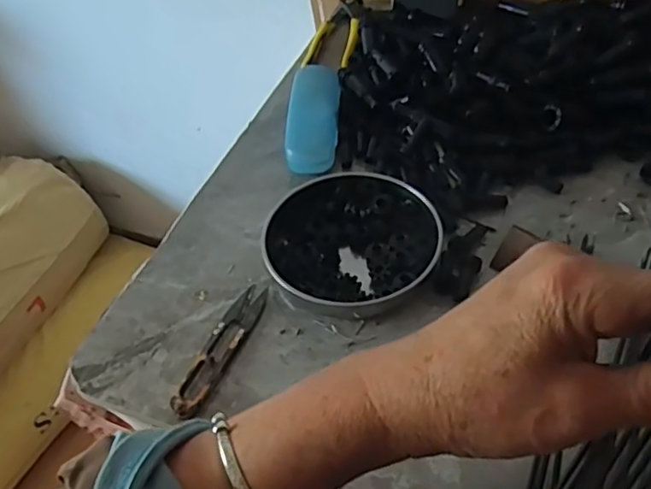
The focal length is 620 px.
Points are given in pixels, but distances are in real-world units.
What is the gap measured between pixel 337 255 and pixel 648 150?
11.91 inches

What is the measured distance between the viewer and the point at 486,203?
0.54 m

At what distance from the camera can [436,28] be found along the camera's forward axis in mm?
735

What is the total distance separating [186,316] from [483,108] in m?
0.33

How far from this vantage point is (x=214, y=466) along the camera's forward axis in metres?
0.23

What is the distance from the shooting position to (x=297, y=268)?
1.607 feet

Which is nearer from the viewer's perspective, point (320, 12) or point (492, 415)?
point (492, 415)

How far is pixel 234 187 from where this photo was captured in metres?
0.58

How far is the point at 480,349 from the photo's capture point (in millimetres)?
212

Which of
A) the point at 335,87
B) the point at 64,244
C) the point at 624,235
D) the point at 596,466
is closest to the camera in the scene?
the point at 596,466

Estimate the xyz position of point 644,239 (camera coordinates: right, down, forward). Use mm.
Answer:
(259, -4, 502)

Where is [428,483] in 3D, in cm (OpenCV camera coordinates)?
(6.4, 14.8, 38.2)

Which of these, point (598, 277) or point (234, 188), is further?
point (234, 188)

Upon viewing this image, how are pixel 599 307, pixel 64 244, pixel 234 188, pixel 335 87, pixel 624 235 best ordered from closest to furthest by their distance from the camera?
pixel 599 307 < pixel 624 235 < pixel 234 188 < pixel 335 87 < pixel 64 244

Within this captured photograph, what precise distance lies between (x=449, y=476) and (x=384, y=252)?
0.18 m

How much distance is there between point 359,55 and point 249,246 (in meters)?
0.29

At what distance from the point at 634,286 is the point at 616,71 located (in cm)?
46.3

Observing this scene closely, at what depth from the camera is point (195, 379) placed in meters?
0.44

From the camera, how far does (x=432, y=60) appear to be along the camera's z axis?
2.123 ft

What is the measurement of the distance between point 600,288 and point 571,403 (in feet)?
0.13

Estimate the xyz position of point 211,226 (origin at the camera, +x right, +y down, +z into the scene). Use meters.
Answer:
(-0.102, -0.016, 0.555)

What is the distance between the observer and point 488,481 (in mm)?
379

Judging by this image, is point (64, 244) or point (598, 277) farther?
point (64, 244)
